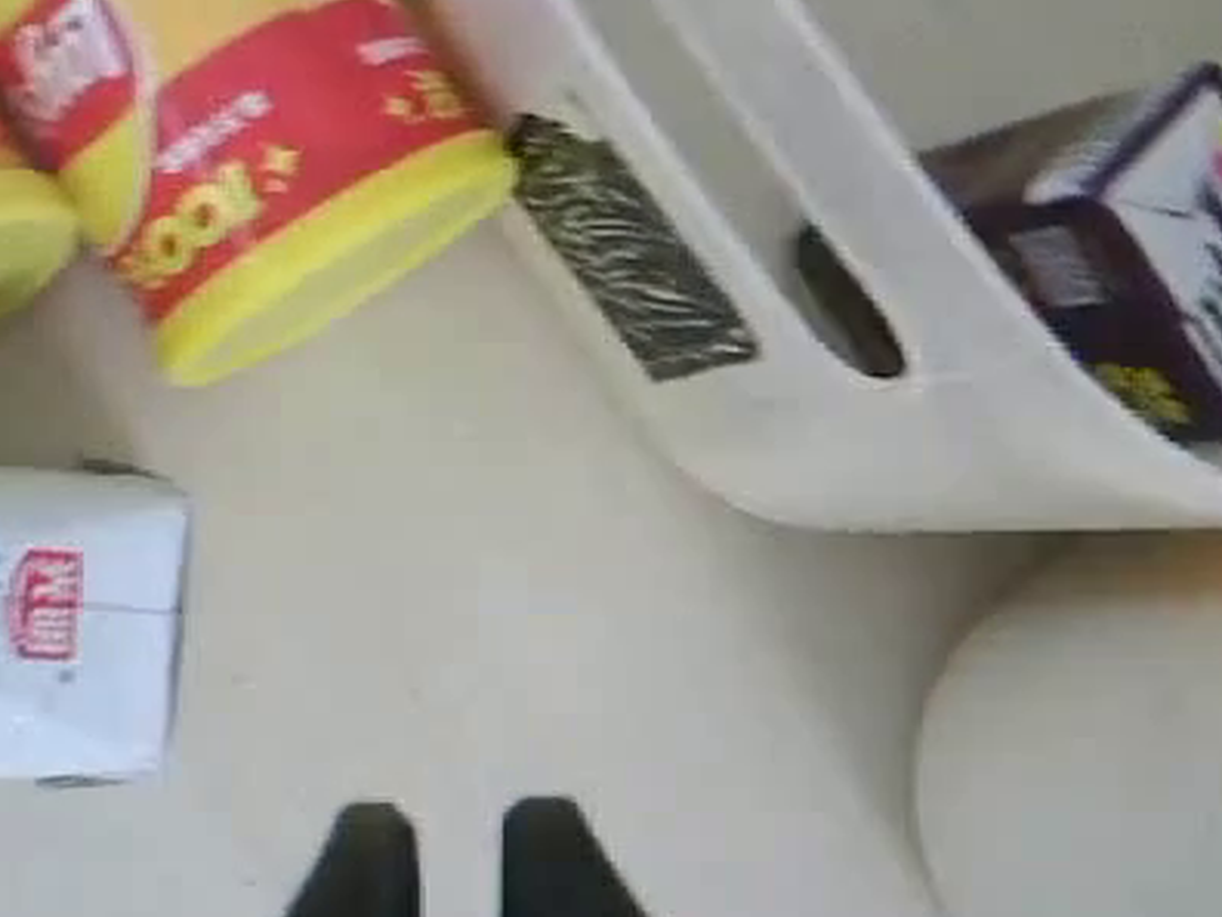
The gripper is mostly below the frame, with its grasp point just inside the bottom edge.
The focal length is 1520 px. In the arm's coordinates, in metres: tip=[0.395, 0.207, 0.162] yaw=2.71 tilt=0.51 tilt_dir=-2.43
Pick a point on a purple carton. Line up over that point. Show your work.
Purple carton: at (1158, 242)
Spot straight below the gripper: (251, 765)
Error right in the image ≈ 0.125 m
Error up in the image ≈ 0.084 m
Image right, in the arm's axes = (cos(yaw), sin(yaw)) = (cos(2.71), sin(2.71)) = (-0.908, 0.418)
Image up, in the arm's axes = (-sin(yaw), cos(yaw)) = (-0.418, -0.908)
Move = error right × image right + error up × image up = 0.125 × (-0.908, 0.418) + 0.084 × (-0.418, -0.908) = (-0.149, -0.024) m
Goal = tip + move = (0.395, 0.207) + (-0.149, -0.024) = (0.246, 0.183) m
Distance to move = √((-0.149)² + (-0.024)²) = 0.151 m
Lined up to begin with (within 0.02 m)? 0.151 ≥ 0.02, so no
